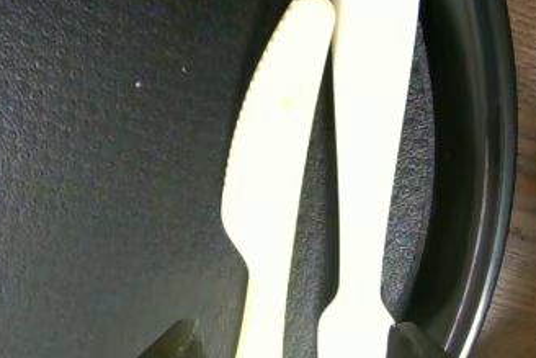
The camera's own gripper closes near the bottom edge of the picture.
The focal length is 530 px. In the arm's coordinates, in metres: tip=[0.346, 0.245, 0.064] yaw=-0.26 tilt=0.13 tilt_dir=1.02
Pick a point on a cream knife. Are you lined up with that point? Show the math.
Cream knife: at (273, 141)
Going straight down, the gripper lands at: (287, 213)
Error right in the picture ≈ -0.004 m
Error up in the picture ≈ 0.022 m
Picture right, in the arm's axes = (cos(yaw), sin(yaw)) = (cos(-0.26), sin(-0.26)) = (0.966, -0.257)
Picture up, in the arm's axes = (-sin(yaw), cos(yaw)) = (0.257, 0.966)
Move = error right × picture right + error up × picture up = -0.004 × (0.966, -0.257) + 0.022 × (0.257, 0.966) = (0.002, 0.022) m
New position = tip + move = (0.346, 0.245) + (0.002, 0.022) = (0.348, 0.267) m
Length of the move = √(0.002² + 0.022²) = 0.022 m
Lined up (within 0.02 m)? 0.022 ≥ 0.02, so no
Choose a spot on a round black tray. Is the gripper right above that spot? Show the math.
Round black tray: at (22, 107)
Going straight down, the gripper lands at: (287, 213)
Error right in the picture ≈ -0.073 m
Error up in the picture ≈ 0.030 m
Picture right, in the arm's axes = (cos(yaw), sin(yaw)) = (cos(-0.26), sin(-0.26)) = (0.966, -0.257)
Picture up, in the arm's axes = (-sin(yaw), cos(yaw)) = (0.257, 0.966)
Move = error right × picture right + error up × picture up = -0.073 × (0.966, -0.257) + 0.030 × (0.257, 0.966) = (-0.063, 0.048) m
New position = tip + move = (0.346, 0.245) + (-0.063, 0.048) = (0.283, 0.293) m
Length of the move = √((-0.063)² + 0.048²) = 0.079 m
Lined up (within 0.02 m)? 0.079 ≥ 0.02, so no
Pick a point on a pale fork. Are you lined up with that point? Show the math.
Pale fork: at (373, 107)
Going straight down, the gripper lands at: (287, 213)
Error right in the picture ≈ 0.023 m
Error up in the picture ≈ 0.032 m
Picture right, in the arm's axes = (cos(yaw), sin(yaw)) = (cos(-0.26), sin(-0.26)) = (0.966, -0.257)
Picture up, in the arm's axes = (-sin(yaw), cos(yaw)) = (0.257, 0.966)
Move = error right × picture right + error up × picture up = 0.023 × (0.966, -0.257) + 0.032 × (0.257, 0.966) = (0.030, 0.025) m
New position = tip + move = (0.346, 0.245) + (0.030, 0.025) = (0.376, 0.270) m
Length of the move = √(0.030² + 0.025²) = 0.039 m
Lined up (within 0.02 m)? 0.039 ≥ 0.02, so no
